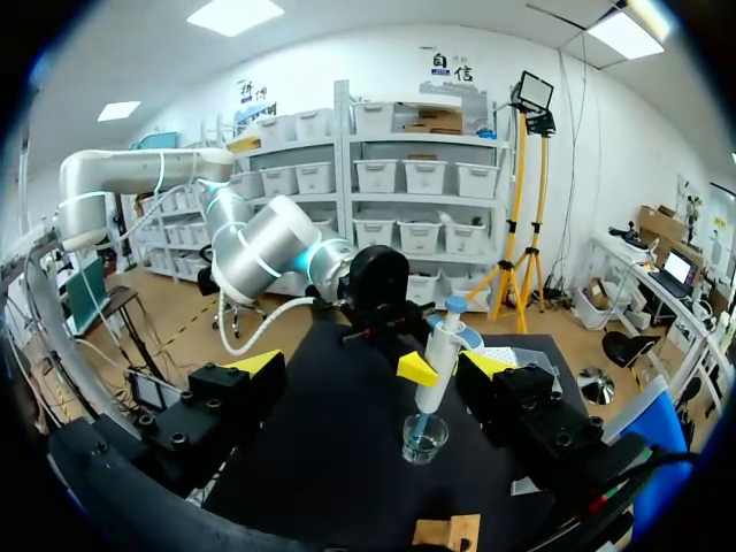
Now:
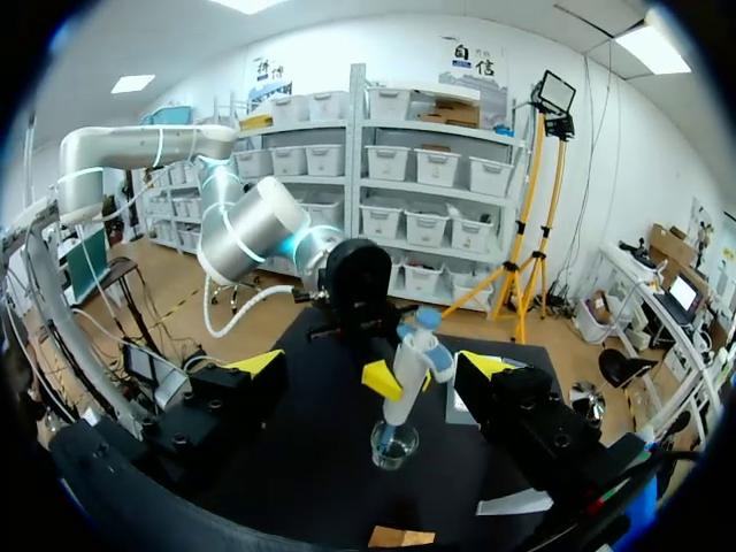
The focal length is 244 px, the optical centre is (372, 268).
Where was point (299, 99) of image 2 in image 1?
[285, 119]
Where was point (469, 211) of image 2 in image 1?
[460, 215]
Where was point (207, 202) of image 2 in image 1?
[216, 224]
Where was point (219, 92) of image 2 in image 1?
[204, 116]
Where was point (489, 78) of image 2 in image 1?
[468, 84]
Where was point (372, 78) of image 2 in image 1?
[355, 94]
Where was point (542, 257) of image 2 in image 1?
[535, 252]
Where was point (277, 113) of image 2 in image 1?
[265, 134]
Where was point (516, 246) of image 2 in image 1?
[510, 245]
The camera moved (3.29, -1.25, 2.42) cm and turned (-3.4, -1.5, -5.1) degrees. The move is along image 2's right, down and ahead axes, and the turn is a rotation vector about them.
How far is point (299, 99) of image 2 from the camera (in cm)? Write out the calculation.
Match in image 1: (285, 119)
Lens distortion: too large to triangulate
Estimated depth ≈ 142.3 cm
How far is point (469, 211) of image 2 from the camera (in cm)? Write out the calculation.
Match in image 1: (460, 215)
Lens distortion: too large to triangulate
Estimated depth ≈ 184.2 cm
